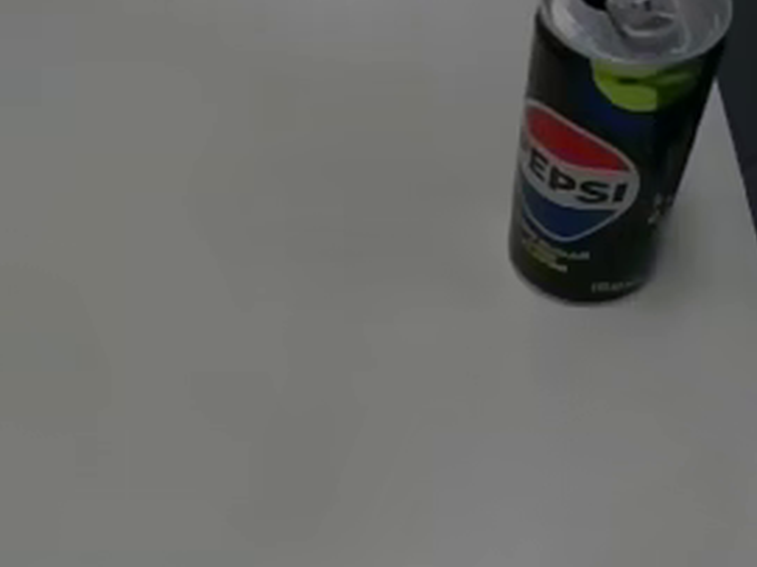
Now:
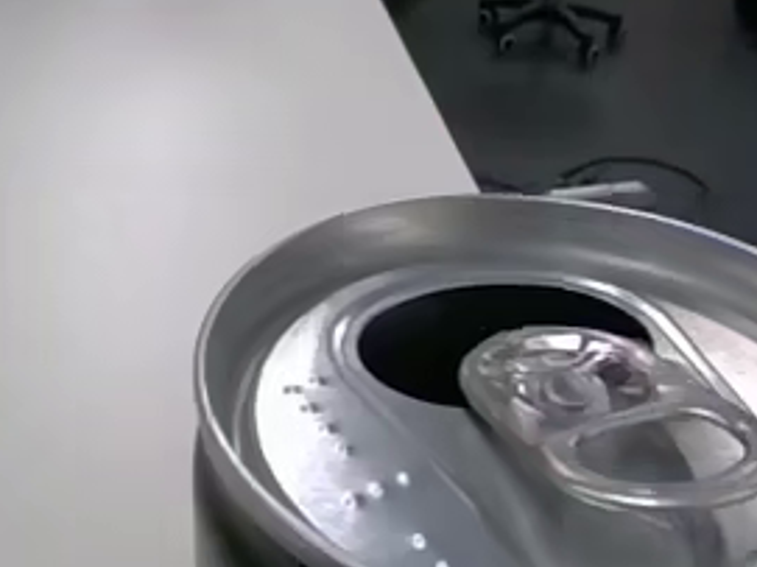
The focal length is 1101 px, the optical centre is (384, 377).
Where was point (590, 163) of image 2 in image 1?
out of view
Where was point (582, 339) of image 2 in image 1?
out of view
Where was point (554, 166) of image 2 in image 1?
out of view
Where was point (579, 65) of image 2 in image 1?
out of view
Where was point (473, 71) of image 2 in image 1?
out of view
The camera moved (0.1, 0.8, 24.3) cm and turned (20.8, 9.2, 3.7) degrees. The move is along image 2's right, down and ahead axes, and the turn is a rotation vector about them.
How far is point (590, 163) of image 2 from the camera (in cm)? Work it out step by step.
Match in image 1: out of view, so can't triangulate
Estimated depth ≈ 245.1 cm
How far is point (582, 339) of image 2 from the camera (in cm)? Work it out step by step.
Match in image 1: out of view, so can't triangulate
Estimated depth ≈ 8.2 cm
